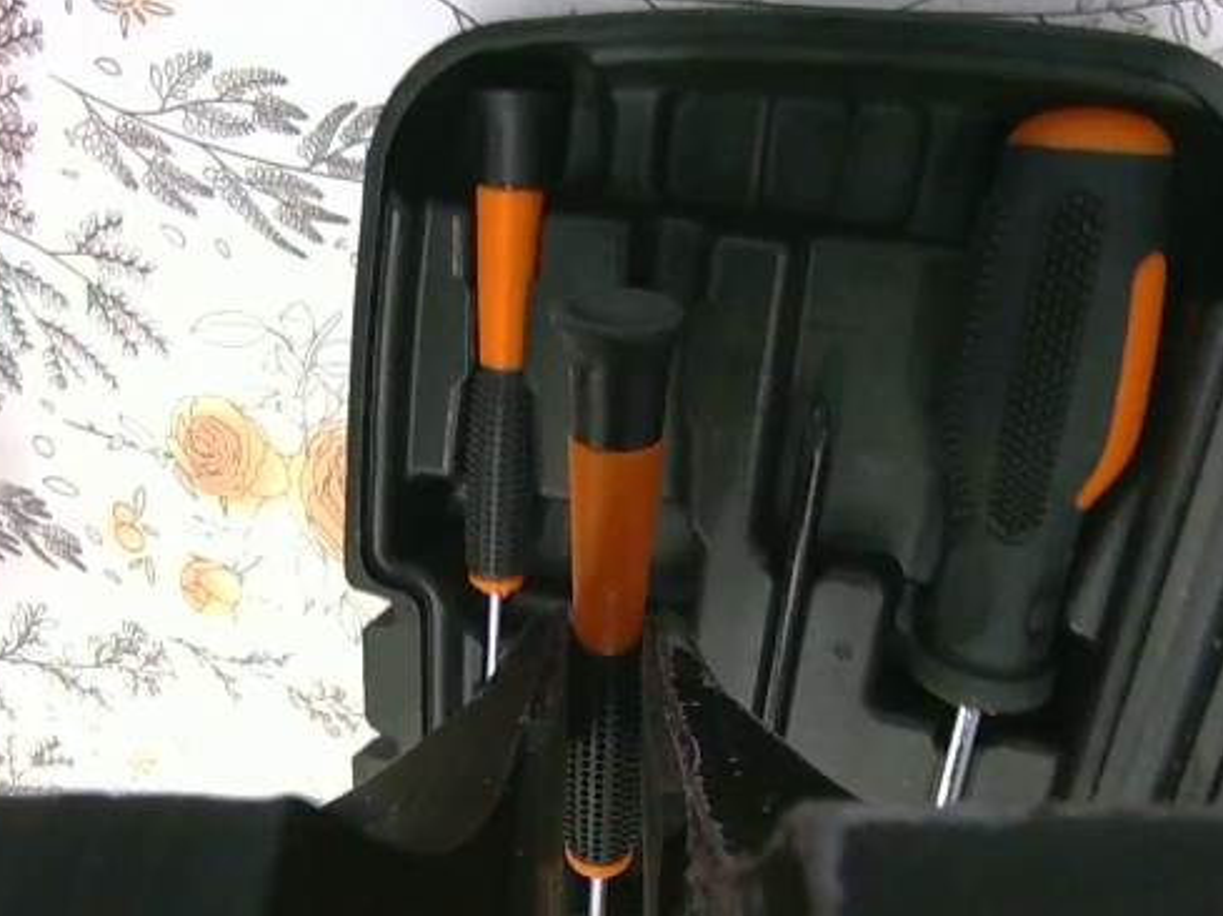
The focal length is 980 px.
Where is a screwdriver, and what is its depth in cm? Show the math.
Location: (1049, 376)
Endpoints: (942, 437), (1115, 476)
Size in the image = sqrt((1115 - 942)^2 + (476 - 437)^2) = 177 px
Physical size: about 2.6 cm
Distance = focal length * physical size / size in the image = 980 * 2.6 / 177 = 14.4 cm
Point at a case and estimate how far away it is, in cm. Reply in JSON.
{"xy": [784, 171], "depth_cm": 17.0}
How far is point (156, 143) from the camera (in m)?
0.213
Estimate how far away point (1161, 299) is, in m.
0.142
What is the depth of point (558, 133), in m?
0.166
